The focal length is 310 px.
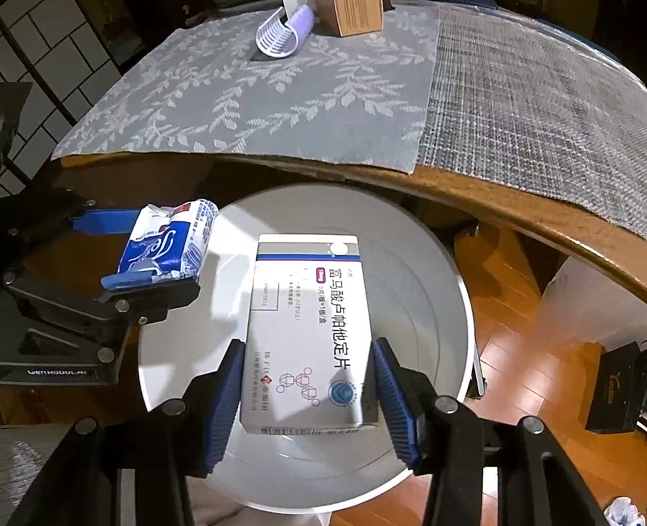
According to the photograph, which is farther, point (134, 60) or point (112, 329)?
point (134, 60)

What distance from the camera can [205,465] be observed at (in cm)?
5.6

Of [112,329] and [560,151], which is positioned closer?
[112,329]

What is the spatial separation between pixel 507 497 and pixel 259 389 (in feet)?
0.28

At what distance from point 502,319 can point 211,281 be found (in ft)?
2.98

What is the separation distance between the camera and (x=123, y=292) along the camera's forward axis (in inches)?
4.69

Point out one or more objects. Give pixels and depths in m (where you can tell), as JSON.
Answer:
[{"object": "white medicine box", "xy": [308, 333], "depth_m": 0.115}, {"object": "brown cardboard box", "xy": [350, 5]}, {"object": "leaf-pattern tablecloth", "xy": [245, 102], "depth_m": 0.198}, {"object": "white trash bin", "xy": [445, 298], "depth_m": 0.232}]

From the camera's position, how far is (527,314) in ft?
2.80

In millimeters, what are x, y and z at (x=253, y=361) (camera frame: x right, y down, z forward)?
(-26, 36, 107)

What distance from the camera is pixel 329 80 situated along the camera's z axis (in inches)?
7.65

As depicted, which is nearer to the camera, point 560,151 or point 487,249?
point 560,151

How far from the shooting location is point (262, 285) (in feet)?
0.42

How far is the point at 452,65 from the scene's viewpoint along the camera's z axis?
0.19 metres

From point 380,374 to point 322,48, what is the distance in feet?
0.86

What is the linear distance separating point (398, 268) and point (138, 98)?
0.33 m

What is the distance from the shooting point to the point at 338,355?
11.0 cm

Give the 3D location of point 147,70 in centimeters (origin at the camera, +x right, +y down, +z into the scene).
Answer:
(-23.1, -26.2, 30.4)

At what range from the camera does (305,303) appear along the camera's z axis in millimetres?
123
